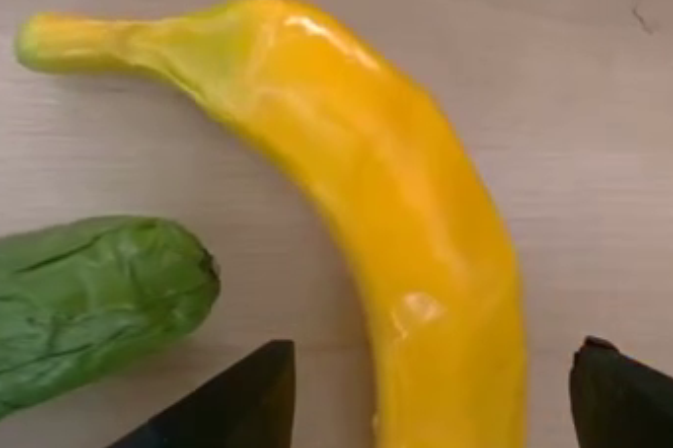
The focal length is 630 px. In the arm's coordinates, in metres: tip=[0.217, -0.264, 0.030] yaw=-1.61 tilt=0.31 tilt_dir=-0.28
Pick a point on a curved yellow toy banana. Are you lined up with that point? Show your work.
Curved yellow toy banana: at (395, 277)
Where the gripper would land: (442, 362)
Gap right in the picture ≈ -0.009 m
Gap up in the picture ≈ 0.015 m
Picture right, in the arm's axes = (cos(yaw), sin(yaw)) = (cos(-1.61), sin(-1.61)) = (-0.039, -0.999)
Picture up, in the arm's axes = (-sin(yaw), cos(yaw)) = (0.999, -0.039)
Move = gap right × picture right + gap up × picture up = -0.009 × (-0.039, -0.999) + 0.015 × (0.999, -0.039) = (0.015, 0.008) m
Target = tip + move = (0.217, -0.264) + (0.015, 0.008) = (0.232, -0.256) m
Length of the move = √(0.015² + 0.008²) = 0.017 m
Lined up (within 0.02 m)? 0.017 < 0.02, so yes
